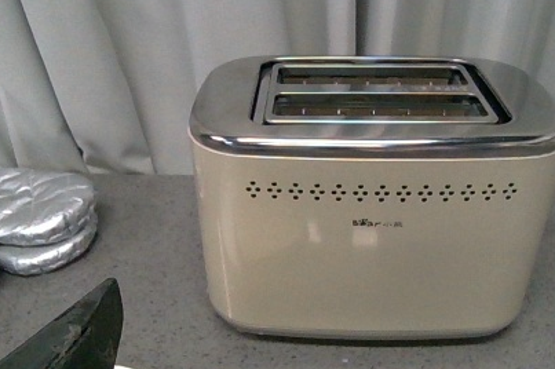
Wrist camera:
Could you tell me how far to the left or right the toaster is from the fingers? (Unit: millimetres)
43 mm right

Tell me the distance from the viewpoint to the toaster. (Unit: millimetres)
~337 mm

